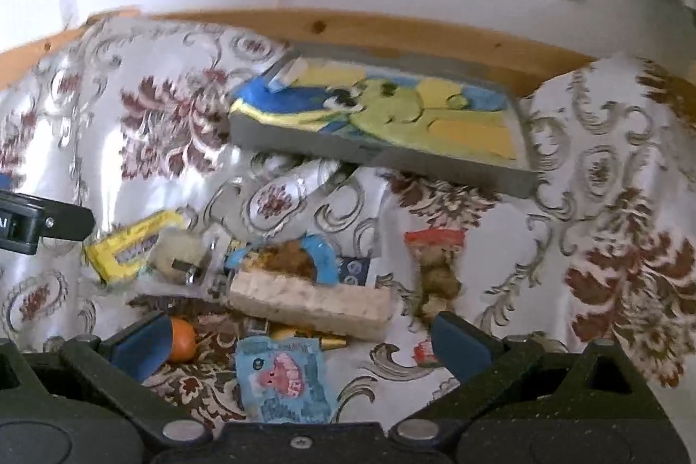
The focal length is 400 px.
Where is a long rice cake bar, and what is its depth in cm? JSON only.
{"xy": [340, 309], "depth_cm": 30.0}
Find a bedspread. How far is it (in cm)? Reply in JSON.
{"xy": [117, 124], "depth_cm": 43.9}
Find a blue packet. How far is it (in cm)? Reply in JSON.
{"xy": [280, 374], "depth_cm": 26.3}
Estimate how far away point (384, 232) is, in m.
0.392
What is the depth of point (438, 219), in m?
0.384
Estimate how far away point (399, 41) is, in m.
0.574
